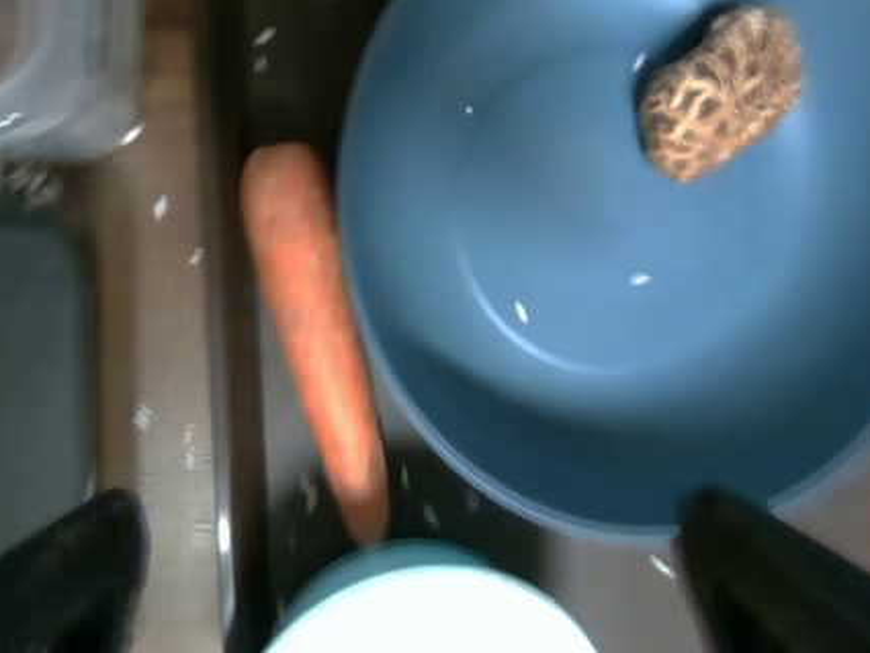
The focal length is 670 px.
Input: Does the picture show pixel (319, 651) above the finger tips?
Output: No.
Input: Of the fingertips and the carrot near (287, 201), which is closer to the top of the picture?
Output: The carrot near (287, 201).
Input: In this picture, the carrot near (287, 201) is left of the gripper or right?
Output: Left.
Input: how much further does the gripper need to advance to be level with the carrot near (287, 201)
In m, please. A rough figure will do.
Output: 0.12 m.
